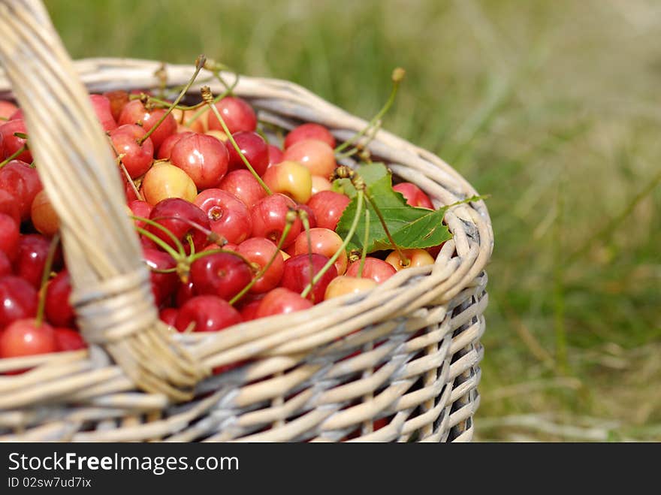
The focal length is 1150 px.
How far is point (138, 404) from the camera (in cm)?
31.7
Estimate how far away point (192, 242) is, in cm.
38.7
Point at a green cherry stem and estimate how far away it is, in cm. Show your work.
Position in the image: (230, 137)
Opposite edges: (202, 88), (269, 195)
Span in the image = √((269 - 202)² + (195 - 88)²) = 126 px
Real span ≈ 4.5 cm
Distance = focal length × real span / span in the image = 1150 × 4.5 / 126 = 41.1 cm
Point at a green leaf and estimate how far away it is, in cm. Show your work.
Position in the image: (393, 215)
Opposite edges: (337, 185), (447, 239)
Span in the image = √((447 - 337)² + (239 - 185)²) = 123 px
Real span ≈ 4.4 cm
Distance = focal length × real span / span in the image = 1150 × 4.4 / 123 = 41.1 cm
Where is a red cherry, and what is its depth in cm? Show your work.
Position in the image: (206, 315)
Opposite edges: (176, 316), (239, 314)
Span in the image = √((239 - 176)² + (316 - 314)²) = 63 px
Real span ≈ 1.9 cm
Distance = focal length × real span / span in the image = 1150 × 1.9 / 63 = 34.7 cm
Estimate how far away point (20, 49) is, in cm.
31.2
